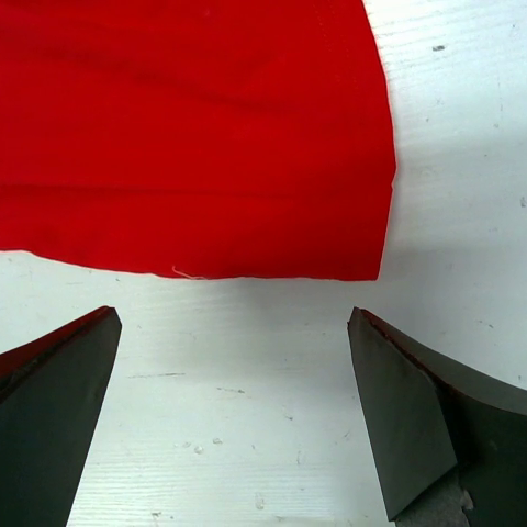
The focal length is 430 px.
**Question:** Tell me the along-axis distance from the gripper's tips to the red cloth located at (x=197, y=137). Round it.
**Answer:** 9 centimetres or so.

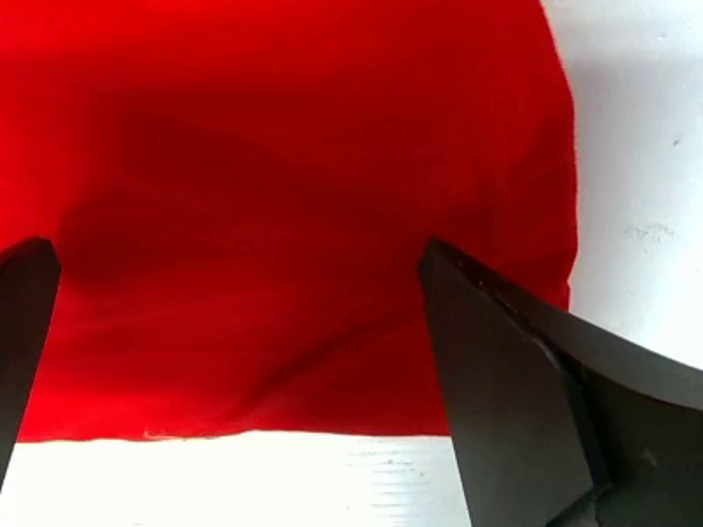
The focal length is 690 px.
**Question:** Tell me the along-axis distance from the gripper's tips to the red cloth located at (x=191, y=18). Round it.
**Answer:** 2 centimetres or so.

